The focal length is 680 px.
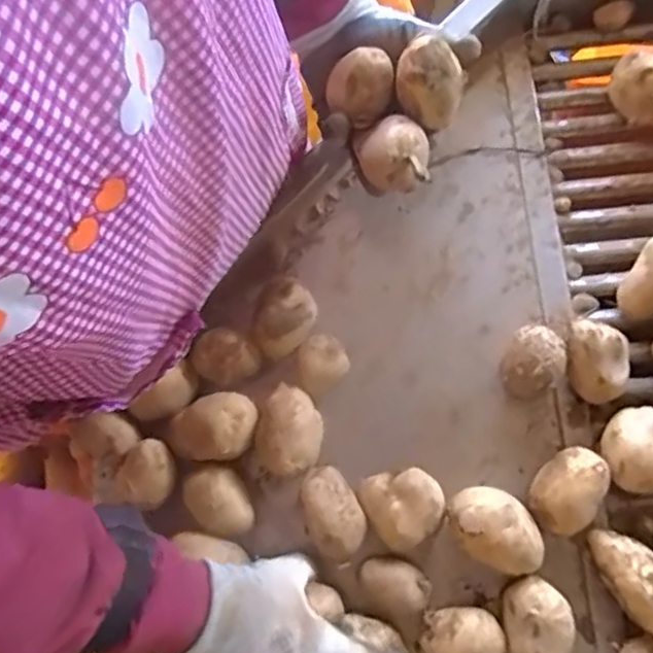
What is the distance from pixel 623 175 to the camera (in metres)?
0.622

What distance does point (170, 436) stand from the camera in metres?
0.591

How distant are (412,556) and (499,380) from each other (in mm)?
168

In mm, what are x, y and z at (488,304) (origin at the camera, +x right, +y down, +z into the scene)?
(147, -20, 615)

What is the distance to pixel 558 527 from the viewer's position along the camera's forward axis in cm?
52.7

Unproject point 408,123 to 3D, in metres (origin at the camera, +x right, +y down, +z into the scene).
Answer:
(0.065, -0.161, 0.529)

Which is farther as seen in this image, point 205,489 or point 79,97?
point 205,489

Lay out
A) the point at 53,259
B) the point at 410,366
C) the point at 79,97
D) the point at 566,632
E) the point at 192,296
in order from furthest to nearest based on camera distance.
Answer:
the point at 410,366 > the point at 566,632 > the point at 192,296 > the point at 53,259 > the point at 79,97

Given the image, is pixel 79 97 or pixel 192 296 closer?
pixel 79 97

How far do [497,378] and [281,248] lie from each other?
0.229 meters

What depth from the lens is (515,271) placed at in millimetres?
618

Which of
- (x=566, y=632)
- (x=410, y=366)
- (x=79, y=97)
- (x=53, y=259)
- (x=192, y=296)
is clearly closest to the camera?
(x=79, y=97)

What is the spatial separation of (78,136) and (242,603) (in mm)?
356

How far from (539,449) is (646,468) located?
8.9 centimetres

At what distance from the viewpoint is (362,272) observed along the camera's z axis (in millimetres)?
638

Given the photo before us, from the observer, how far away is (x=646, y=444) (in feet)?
1.733

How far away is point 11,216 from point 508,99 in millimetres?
533

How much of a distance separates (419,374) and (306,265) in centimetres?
14.8

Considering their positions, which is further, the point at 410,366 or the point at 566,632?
the point at 410,366

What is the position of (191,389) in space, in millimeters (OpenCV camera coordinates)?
(-118, 55, 597)

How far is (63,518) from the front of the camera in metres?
0.421

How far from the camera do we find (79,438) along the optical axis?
1.957 ft

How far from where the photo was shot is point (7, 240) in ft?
0.792
